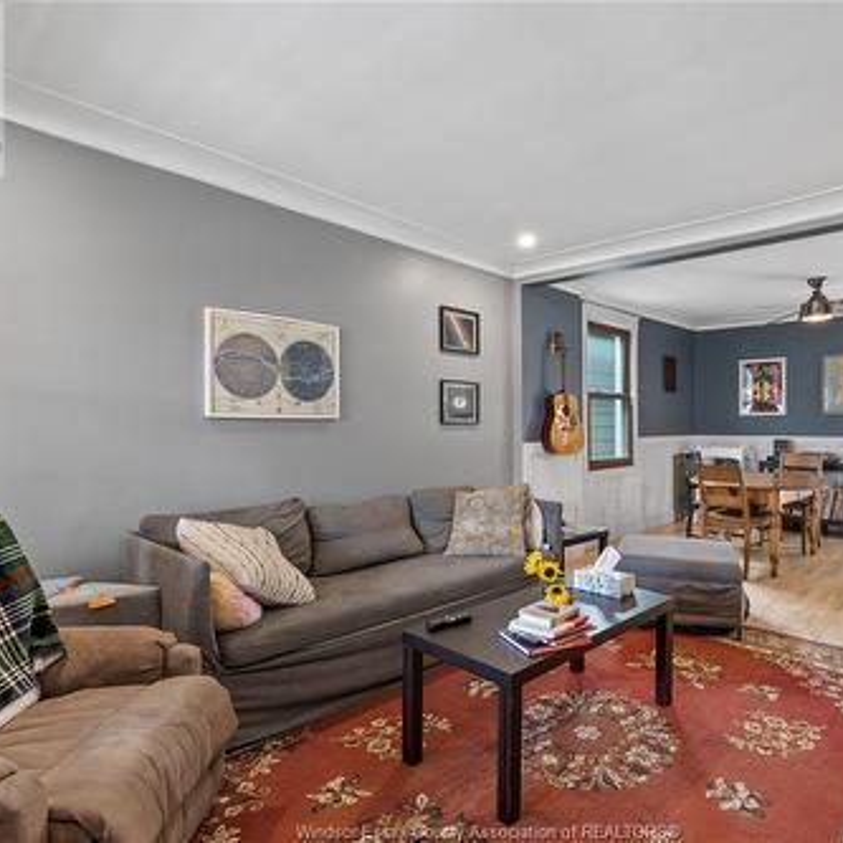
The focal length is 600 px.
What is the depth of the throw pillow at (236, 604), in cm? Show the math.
Edges: (219, 570), (219, 632)
Physical size ~ 23.1 cm
Size in pixels = 632 - 570 = 62 px
Depth = focal length * physical size / size in pixels = 600 * 23.1 / 62 = 223.5 cm
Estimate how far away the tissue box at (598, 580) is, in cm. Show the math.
Edges: (569, 578), (634, 587)
Physical size ~ 28.4 cm
Size in pixels = sqrt((634 - 569)**2 + (587 - 578)**2) = 66 px
Depth = focal length * physical size / size in pixels = 600 * 28.4 / 66 = 258.2 cm
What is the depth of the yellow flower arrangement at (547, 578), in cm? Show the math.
Edges: (529, 551), (568, 604)
Physical size ~ 25.0 cm
Size in pixels = sqrt((568 - 529)**2 + (604 - 551)**2) = 66 px
Depth = focal length * physical size / size in pixels = 600 * 25.0 / 66 = 227.3 cm
